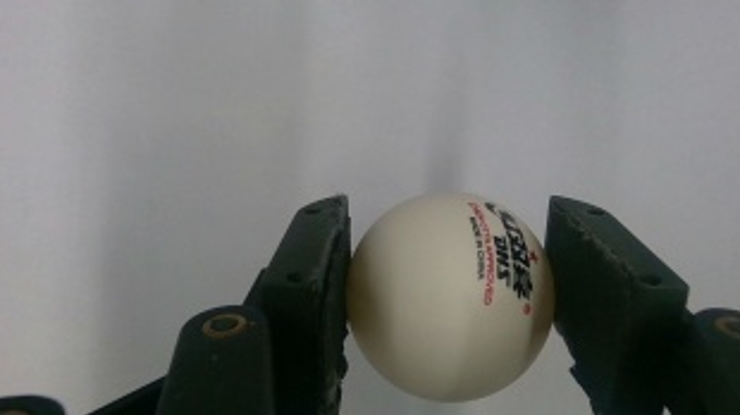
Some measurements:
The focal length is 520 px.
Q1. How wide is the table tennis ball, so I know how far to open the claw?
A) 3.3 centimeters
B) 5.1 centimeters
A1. A) 3.3 centimeters

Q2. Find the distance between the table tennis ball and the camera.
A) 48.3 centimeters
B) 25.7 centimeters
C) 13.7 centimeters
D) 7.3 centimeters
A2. D) 7.3 centimeters

